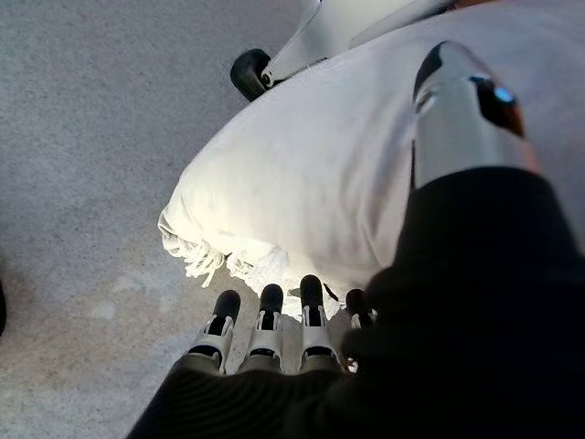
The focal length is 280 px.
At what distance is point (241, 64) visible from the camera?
0.38 metres

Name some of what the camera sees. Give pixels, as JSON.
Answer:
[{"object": "cushion", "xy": [320, 174]}]

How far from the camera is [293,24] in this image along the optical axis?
1.554 ft
